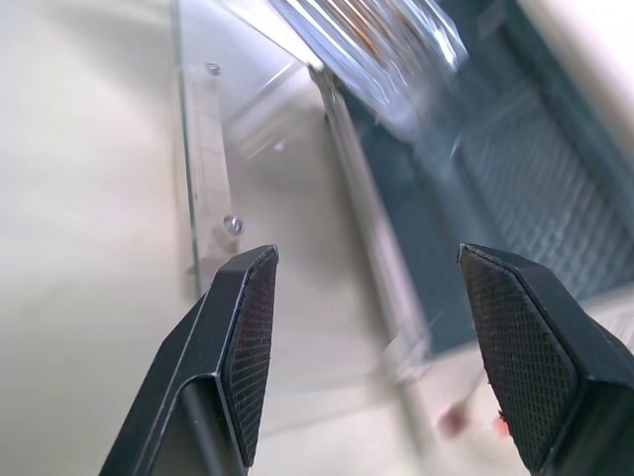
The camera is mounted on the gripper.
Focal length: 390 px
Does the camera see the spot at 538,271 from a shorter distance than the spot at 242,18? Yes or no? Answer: yes
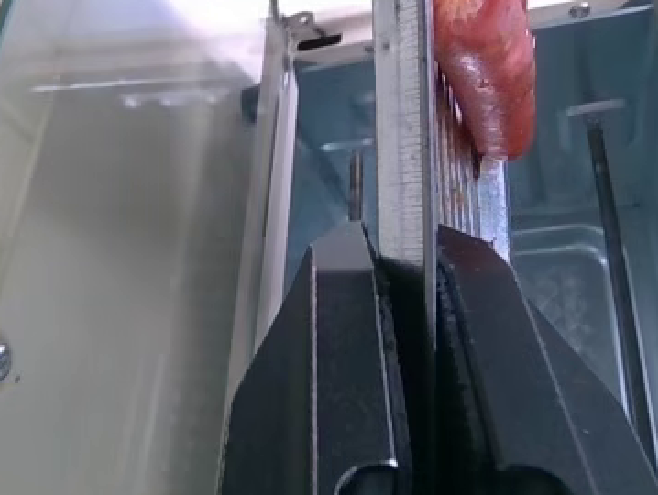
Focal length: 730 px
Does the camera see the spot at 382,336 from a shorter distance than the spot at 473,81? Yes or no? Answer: yes
